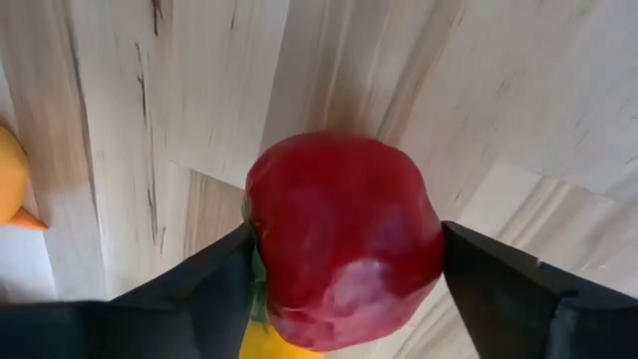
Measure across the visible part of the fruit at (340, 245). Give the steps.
Physical size ≈ 5.4 cm
Edges: (256, 244), (443, 248)
Apparent size = √((443 − 256)² + (248 − 244)²) = 187 px
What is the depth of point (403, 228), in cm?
8.4
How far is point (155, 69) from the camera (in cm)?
13.3
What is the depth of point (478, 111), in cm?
11.2
